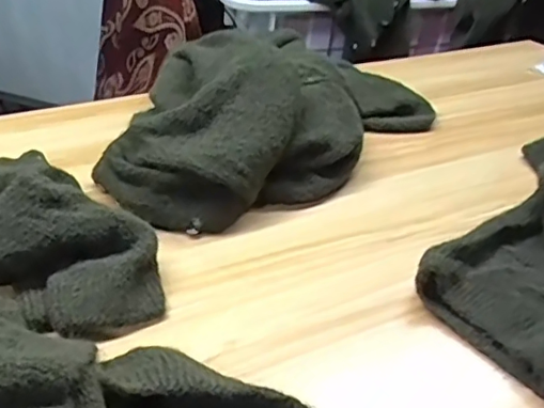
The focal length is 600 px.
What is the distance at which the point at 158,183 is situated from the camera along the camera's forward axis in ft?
2.377

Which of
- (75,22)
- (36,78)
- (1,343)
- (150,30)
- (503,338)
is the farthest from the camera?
(36,78)

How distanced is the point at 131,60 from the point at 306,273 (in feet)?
3.380

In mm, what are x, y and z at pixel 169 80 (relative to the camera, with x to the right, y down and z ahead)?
(-150, -181, 867)

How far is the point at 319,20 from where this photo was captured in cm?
160.0

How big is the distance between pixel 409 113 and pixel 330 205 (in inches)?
12.31

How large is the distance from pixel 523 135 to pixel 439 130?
13.0 centimetres

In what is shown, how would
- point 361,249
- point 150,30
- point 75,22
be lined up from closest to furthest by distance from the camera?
point 361,249
point 150,30
point 75,22

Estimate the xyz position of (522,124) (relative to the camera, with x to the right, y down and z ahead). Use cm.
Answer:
(42.4, -13.5, 104.1)

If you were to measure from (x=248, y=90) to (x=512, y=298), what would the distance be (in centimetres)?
40.4

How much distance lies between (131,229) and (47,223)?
0.088 metres

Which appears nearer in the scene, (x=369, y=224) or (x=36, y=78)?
(x=369, y=224)

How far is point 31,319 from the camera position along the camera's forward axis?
1.861 feet

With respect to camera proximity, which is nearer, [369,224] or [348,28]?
[369,224]

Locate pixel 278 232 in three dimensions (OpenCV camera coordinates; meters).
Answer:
(0.008, 0.036, 0.751)

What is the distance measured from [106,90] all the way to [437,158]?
1027 millimetres

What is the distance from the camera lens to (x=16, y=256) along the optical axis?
588 mm

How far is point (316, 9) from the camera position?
1.568m

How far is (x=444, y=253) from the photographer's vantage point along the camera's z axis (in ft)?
2.127

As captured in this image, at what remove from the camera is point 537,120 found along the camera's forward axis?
105.9 cm

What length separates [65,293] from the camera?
1.900 feet

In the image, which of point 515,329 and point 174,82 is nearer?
point 515,329

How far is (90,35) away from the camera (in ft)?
6.315
